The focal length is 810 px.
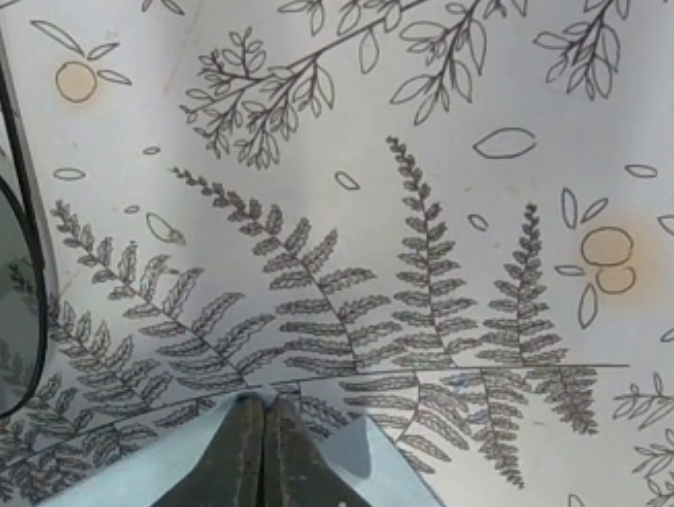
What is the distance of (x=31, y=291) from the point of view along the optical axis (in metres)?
0.18

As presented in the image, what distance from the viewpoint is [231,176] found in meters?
0.16

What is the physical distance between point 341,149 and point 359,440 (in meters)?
0.06

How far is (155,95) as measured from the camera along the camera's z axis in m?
0.16

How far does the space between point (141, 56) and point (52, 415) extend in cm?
8.8

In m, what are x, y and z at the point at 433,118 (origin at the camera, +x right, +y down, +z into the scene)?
(0.017, -0.024, 0.150)

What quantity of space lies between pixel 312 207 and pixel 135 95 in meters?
0.04

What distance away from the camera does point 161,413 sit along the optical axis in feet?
0.59

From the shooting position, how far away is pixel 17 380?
0.18 meters

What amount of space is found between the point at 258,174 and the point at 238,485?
0.08m

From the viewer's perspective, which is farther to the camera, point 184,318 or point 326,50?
point 184,318

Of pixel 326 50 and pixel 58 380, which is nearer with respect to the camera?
pixel 326 50

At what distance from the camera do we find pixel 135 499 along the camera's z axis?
185 mm

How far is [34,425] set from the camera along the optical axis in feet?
0.62

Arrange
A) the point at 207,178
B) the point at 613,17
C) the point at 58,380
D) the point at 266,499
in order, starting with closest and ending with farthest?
the point at 266,499 → the point at 613,17 → the point at 207,178 → the point at 58,380

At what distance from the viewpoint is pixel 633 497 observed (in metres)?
0.17

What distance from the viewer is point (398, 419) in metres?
0.17

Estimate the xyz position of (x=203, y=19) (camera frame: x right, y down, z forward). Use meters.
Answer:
(-0.025, -0.043, 0.151)

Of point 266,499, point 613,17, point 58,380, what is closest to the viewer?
point 266,499

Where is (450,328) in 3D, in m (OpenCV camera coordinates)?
(0.022, 0.015, 0.163)

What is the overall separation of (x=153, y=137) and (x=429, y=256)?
59 mm

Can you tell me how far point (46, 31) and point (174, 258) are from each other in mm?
51

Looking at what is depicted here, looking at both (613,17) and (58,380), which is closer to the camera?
(613,17)
